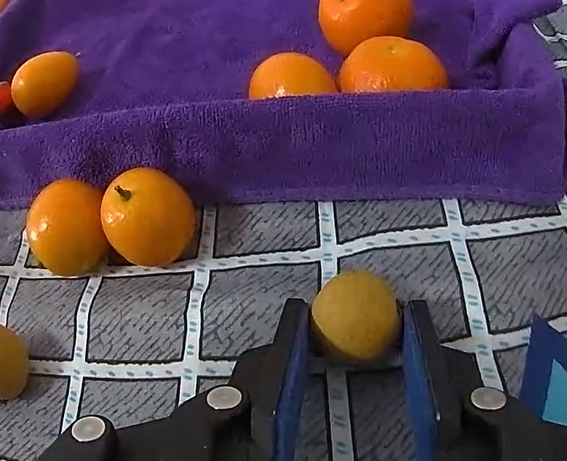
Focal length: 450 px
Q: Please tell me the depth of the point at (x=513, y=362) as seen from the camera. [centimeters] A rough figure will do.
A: Depth: 11 centimeters.
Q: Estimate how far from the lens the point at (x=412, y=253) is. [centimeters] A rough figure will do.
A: Estimated at 13 centimeters.
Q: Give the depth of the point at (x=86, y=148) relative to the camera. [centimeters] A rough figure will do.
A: Roughly 15 centimeters.
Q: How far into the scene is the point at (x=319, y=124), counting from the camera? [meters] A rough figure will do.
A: Its depth is about 0.13 meters.
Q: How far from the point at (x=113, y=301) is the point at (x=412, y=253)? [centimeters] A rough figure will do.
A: 10 centimeters or so.
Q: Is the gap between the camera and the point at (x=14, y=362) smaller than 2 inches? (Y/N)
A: N
